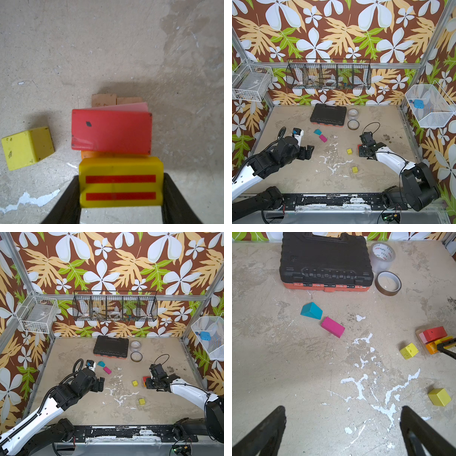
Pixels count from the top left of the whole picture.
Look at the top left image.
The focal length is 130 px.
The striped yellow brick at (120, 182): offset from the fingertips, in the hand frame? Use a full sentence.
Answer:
Seen from the gripper's frame, the fingertips reach the striped yellow brick at (120, 182) by moving 0.3 centimetres to the right, 0.9 centimetres up and 0.6 centimetres back.
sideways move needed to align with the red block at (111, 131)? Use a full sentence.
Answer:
The lateral shift required before the jaws line up with the red block at (111, 131) is 0.3 centimetres to the left.
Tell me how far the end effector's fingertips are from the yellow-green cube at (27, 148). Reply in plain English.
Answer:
Straight-line range from the fingertips to the yellow-green cube at (27, 148): 8.5 centimetres.
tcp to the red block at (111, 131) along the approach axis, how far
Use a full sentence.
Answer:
The approach-axis offset between the TCP and the red block at (111, 131) is 1.7 centimetres.
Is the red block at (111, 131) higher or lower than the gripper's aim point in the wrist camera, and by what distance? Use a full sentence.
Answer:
In the tool frame, the up-or-down offset from the tool line to the red block at (111, 131) is 3.2 centimetres up.
